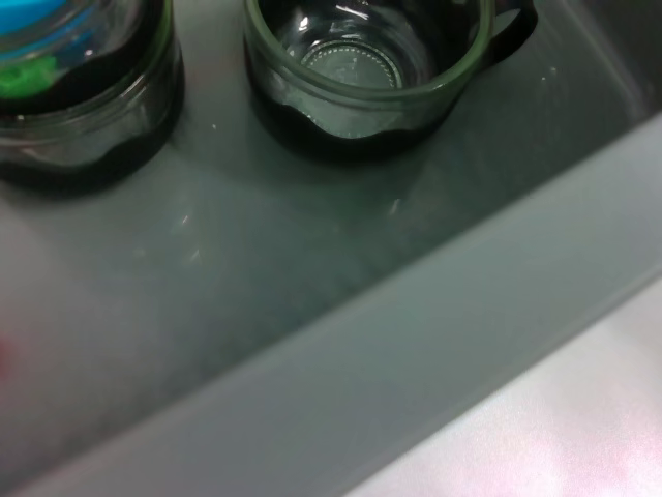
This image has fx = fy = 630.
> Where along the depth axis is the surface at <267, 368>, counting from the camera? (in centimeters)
~20.0 centimeters.
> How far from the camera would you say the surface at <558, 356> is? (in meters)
~0.209 meters.
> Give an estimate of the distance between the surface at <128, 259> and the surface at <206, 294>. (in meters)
~0.028 meters.
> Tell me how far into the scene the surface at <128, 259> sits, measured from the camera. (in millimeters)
~207 millimeters.
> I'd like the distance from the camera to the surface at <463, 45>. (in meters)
~0.206 meters.
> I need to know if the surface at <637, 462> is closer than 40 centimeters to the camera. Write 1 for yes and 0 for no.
1
